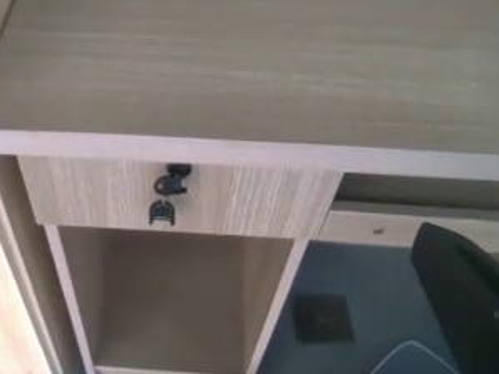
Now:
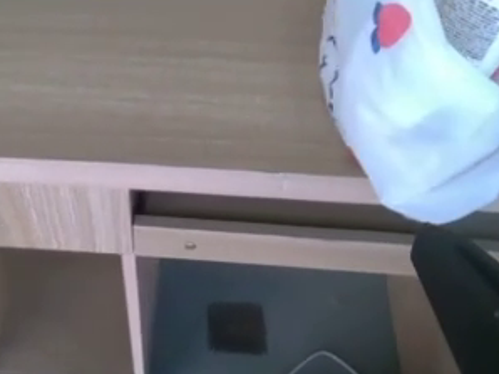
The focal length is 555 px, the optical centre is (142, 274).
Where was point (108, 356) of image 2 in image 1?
[215, 346]
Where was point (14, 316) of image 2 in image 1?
[115, 307]
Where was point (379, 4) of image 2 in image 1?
out of view
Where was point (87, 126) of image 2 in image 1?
[315, 111]
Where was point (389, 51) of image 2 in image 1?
out of view
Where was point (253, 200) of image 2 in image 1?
[446, 185]
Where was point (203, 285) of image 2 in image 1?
hidden
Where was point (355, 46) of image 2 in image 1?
out of view
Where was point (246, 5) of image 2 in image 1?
out of view
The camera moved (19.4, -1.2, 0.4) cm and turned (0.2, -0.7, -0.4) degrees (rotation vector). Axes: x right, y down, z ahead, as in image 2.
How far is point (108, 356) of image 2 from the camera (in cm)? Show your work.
Match in image 1: (215, 346)
Lens distortion: small
With the camera's turn undone = (215, 346) rotated by (-0.2, 0.7, 0.4) degrees = (221, 349)
Shift in x = 221 − 108 = 113 px
Pixels from centre = 221 − 142 = 79 px
Depth = (focal length × move right − pixels from centre × move ahead) ÷ shift = (555 × 19.4 − 79 × 0.4) ÷ 113 = (10767 − 31.6) ÷ 113 = 10735.4 ÷ 113 = 95.0 cm
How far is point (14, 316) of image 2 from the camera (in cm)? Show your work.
Match in image 1: (115, 307)
Lens distortion: small
With the camera's turn undone = (115, 307) rotated by (-0.2, 0.7, 0.4) degrees = (122, 309)
Shift in x = 122 − 14 = 108 px
Pixels from centre = 122 − 142 = -20 px
Depth = (focal length × move right − pixels from centre × move ahead) ÷ shift = (555 × 19.4 − (-20) × 0.4) ÷ 108 = (10767 − (-8)) ÷ 108 = 10775 ÷ 108 = 99.8 cm
